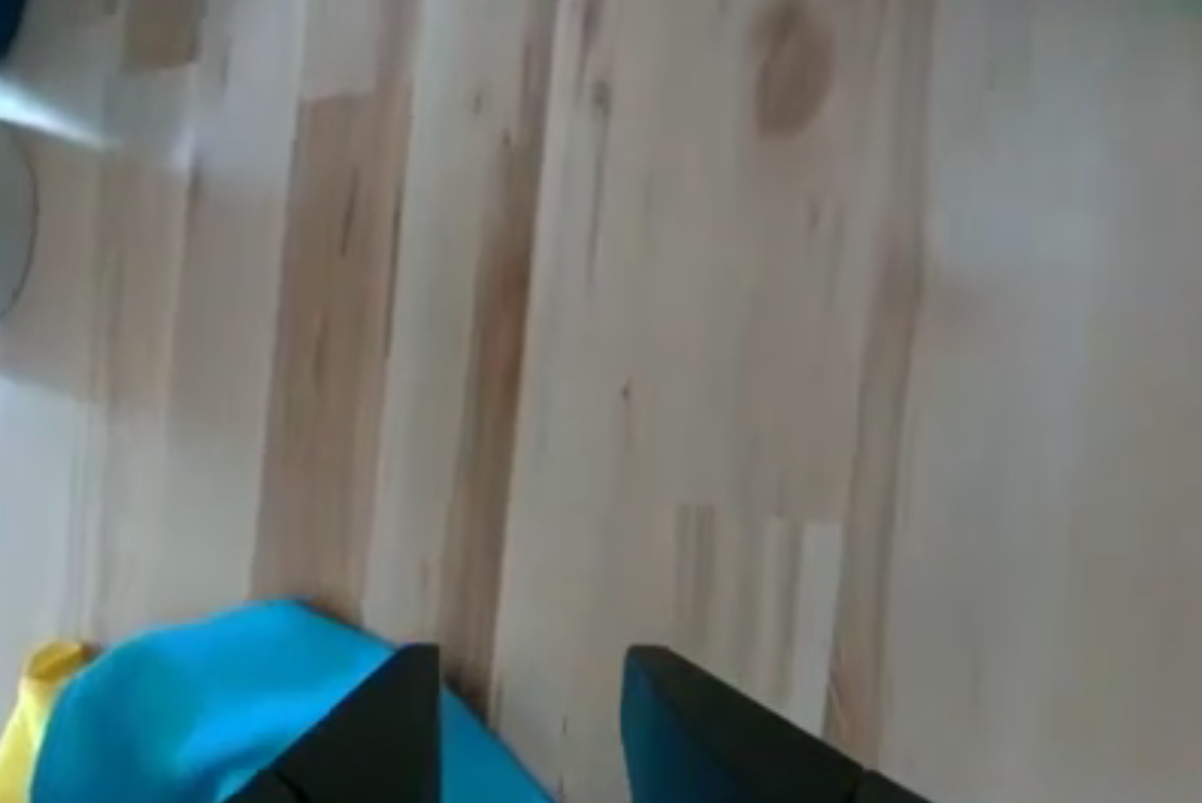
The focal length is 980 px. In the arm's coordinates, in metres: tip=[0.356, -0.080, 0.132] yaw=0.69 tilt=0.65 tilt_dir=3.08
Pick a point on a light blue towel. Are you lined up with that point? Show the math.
Light blue towel: pixel (186, 710)
Where the gripper would land if it went straight down: (794, 640)
Gap right in the image: about -0.184 m
Gap up in the image: about -0.025 m
Image right, in the arm's axes = (cos(yaw), sin(yaw)) = (cos(0.69), sin(0.69)) = (0.771, 0.637)
Image up, in the arm's axes = (-sin(yaw), cos(yaw)) = (-0.637, 0.771)
Move = gap right * image right + gap up * image up = -0.184 * (0.771, 0.637) + (-0.025) * (-0.637, 0.771) = (-0.126, -0.136) m
Target = tip + move = (0.356, -0.080) + (-0.126, -0.136) = (0.230, -0.216) m
Length of the move = sqrt((-0.126)^2 + (-0.136)^2) = 0.185 m
Lined up (within 0.02 m)? 0.185 >= 0.02, so no
